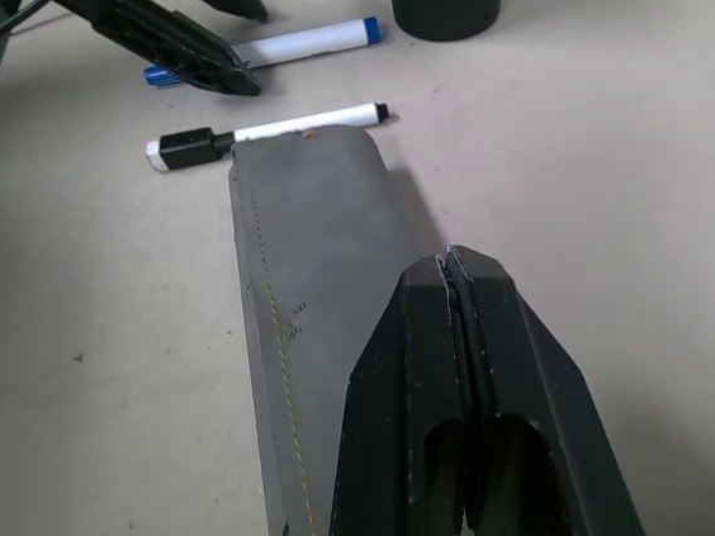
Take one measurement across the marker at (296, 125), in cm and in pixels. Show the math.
Real span ≈ 10.9 cm
Edges: (147, 157), (387, 106)
Span in the image = √((387 − 147)² + (157 − 106)²) = 245 px
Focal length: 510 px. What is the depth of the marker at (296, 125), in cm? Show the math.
Depth = focal length × real span ÷ span in the image = 510 × 10.9 ÷ 245 = 22.7 cm
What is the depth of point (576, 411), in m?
0.062
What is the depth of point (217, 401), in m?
0.161
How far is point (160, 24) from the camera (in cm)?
22.3
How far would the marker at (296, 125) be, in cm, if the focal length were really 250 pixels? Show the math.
Depth = focal length × real span ÷ span in the image = 250 × 10.9 ÷ 245 = 11.1 cm
